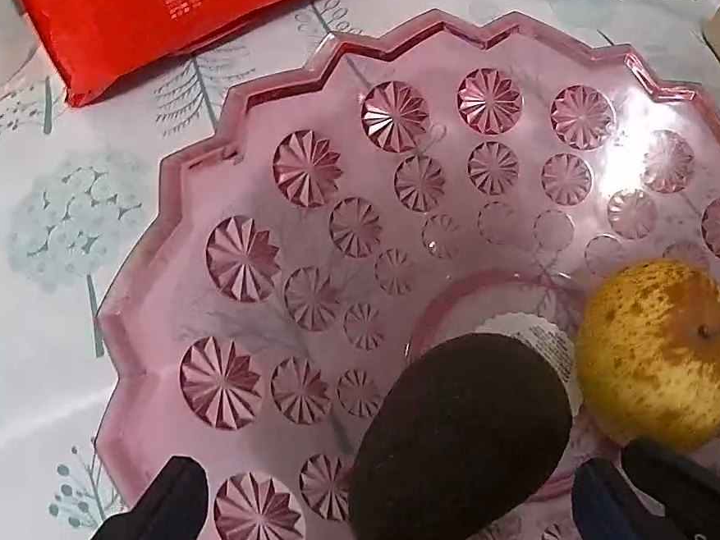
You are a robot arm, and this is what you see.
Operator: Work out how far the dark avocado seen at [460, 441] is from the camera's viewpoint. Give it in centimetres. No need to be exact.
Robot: 13
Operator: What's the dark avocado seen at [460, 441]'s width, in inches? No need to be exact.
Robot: 2
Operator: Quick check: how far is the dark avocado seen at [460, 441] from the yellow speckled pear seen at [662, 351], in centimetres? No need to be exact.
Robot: 7
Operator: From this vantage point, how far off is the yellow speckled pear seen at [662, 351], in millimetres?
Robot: 142
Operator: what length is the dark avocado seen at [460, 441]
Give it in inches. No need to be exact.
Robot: 3
